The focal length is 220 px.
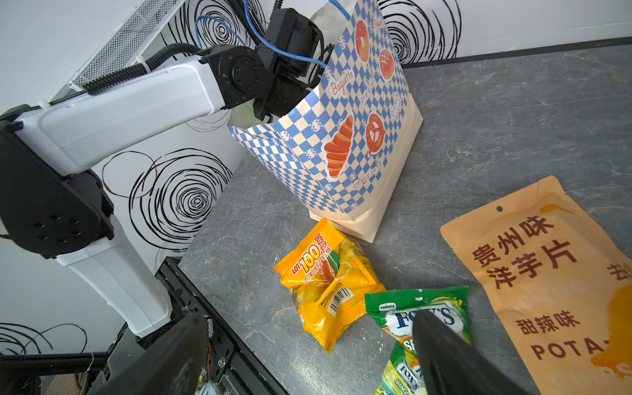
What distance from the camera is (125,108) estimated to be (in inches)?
8.84

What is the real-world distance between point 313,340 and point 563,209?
0.396 metres

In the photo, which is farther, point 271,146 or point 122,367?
point 122,367

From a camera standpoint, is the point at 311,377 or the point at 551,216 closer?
the point at 551,216

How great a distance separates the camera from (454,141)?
0.417 metres

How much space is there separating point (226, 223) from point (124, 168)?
0.289 metres

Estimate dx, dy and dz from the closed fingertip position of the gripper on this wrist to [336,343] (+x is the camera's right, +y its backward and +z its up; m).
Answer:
(0.047, -0.268, -0.175)

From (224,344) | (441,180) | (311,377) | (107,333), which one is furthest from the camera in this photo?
(107,333)

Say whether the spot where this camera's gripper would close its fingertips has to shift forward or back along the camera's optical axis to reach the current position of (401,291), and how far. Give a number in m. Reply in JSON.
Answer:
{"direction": "forward", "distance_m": 0.211}

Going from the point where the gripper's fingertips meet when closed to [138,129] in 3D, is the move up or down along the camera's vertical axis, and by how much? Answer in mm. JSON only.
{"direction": "up", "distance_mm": 118}

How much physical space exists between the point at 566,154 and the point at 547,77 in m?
0.154

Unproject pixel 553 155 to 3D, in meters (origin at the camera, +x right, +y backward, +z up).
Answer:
(0.370, -0.333, 0.057)

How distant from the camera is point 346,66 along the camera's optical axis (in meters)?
0.260

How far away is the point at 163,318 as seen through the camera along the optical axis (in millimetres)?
369

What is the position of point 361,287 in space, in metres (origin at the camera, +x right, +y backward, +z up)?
(0.080, -0.335, -0.130)

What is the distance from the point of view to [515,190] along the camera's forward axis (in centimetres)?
33.7

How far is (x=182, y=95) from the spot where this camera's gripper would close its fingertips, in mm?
259

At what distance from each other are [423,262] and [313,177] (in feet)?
0.734

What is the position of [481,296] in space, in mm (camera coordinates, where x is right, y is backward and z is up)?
(235, -302, -129)

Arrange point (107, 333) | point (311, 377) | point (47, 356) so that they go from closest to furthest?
point (311, 377) < point (47, 356) < point (107, 333)

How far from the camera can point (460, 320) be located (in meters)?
0.282

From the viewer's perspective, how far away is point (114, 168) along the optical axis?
56.3 centimetres

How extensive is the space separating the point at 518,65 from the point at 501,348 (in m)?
0.466

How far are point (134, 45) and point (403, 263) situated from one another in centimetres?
71.5

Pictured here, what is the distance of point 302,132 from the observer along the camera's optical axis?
0.244 meters

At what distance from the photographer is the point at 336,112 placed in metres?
0.252

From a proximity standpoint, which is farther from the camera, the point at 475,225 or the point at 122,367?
the point at 122,367
